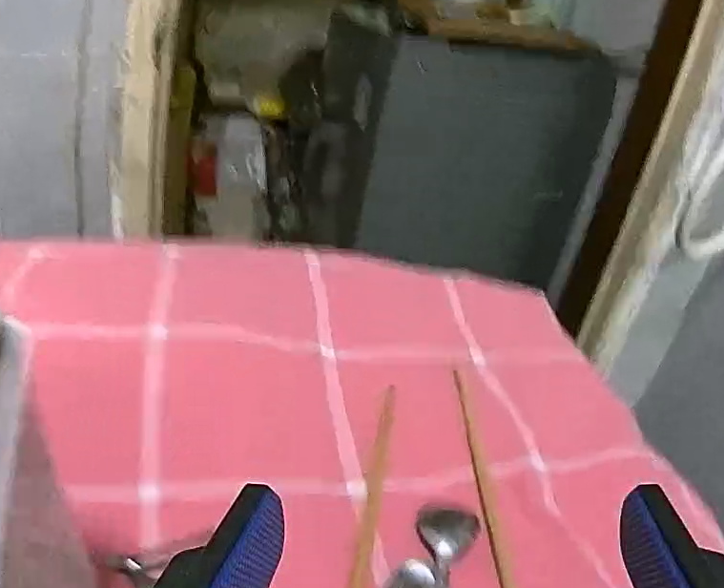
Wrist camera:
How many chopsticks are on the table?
There are two chopsticks.

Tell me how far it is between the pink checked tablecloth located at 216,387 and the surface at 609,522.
0.229 m

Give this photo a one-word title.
Tabletop

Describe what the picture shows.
A robot gripper's two dark and blue fingertips reach over a table with a pink and white checked cloth, where chopsticks and metal spoons lie, with a doorway and a dark grey cabinet behind.

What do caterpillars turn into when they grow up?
Butterflies or moths

